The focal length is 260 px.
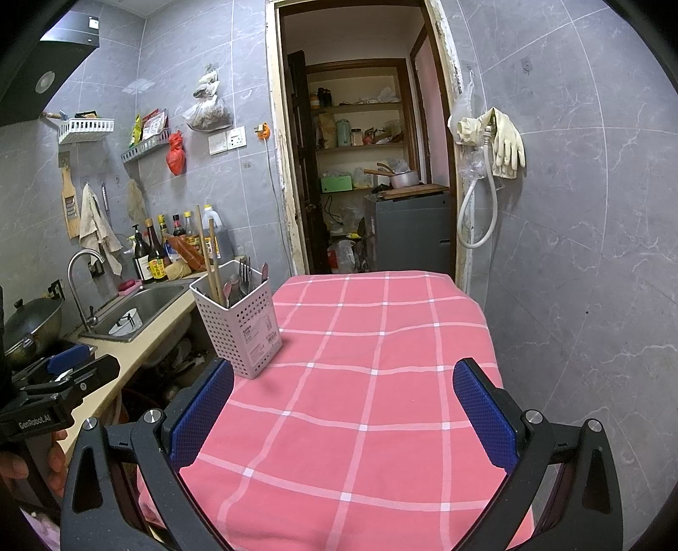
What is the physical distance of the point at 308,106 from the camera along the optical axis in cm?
161.0

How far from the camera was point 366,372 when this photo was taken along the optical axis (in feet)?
1.26

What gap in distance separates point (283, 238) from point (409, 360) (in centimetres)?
80.9

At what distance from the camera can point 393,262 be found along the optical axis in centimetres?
145.3

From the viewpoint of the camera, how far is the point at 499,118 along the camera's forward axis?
595 millimetres

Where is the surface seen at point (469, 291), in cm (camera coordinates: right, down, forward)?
(58.6, 2.8, 109.4)

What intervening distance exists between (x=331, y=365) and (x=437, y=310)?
0.25m

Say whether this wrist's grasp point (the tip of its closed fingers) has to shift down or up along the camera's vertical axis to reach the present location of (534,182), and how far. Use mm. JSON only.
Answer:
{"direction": "up", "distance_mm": 356}

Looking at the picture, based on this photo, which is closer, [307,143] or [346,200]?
[307,143]

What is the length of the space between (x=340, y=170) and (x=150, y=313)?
1882 mm

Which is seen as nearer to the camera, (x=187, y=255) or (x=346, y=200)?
(x=187, y=255)

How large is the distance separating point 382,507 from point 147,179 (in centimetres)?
145.3

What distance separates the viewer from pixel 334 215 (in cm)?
229.7

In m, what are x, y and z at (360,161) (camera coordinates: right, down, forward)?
(0.174, -1.101, 2.123)

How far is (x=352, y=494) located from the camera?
7.73 inches

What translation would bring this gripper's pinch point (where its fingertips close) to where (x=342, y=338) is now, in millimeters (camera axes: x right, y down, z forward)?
(2, 63, 353)

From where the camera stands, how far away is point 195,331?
1.07m

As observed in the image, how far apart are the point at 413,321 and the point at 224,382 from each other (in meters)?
0.43

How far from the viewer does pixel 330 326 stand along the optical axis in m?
0.53

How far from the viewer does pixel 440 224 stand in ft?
4.46

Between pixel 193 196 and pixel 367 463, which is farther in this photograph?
pixel 193 196

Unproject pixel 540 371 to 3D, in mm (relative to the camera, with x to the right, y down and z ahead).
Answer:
(651, 280, 631)

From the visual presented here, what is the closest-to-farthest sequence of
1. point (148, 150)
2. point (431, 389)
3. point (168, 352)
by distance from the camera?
point (431, 389) < point (168, 352) < point (148, 150)

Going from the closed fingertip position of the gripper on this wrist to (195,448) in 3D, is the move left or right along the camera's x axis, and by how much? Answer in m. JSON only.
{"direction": "left", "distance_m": 0.052}

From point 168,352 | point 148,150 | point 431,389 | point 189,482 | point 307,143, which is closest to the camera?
point 189,482

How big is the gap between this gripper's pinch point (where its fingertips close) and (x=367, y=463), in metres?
0.19

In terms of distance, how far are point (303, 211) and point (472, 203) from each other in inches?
29.14
